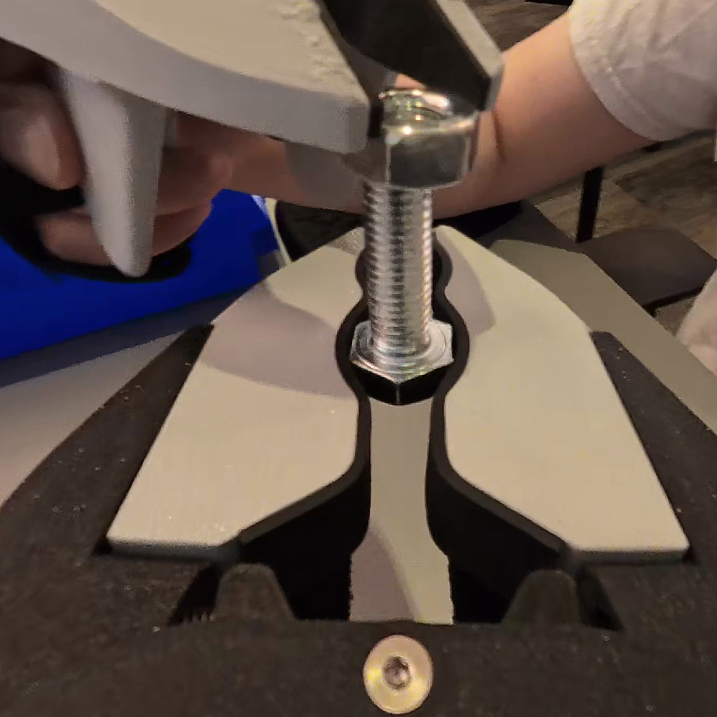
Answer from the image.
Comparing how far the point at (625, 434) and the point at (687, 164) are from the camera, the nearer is the point at (625, 434).
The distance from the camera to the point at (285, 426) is 8.1 centimeters.
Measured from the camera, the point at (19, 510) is 7.2 centimeters away.
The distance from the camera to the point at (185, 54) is 6.0 centimeters.
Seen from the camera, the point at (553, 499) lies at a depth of 7.0 centimeters.
